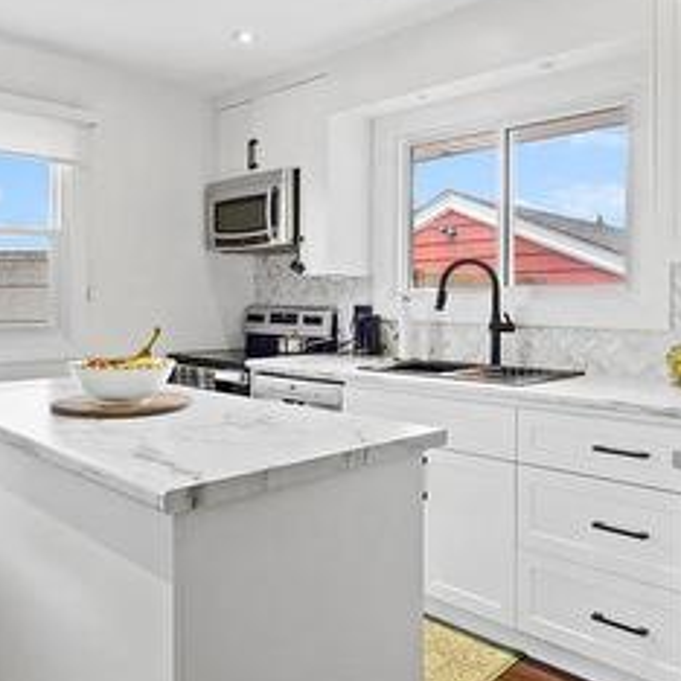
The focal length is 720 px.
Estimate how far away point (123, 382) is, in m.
1.751
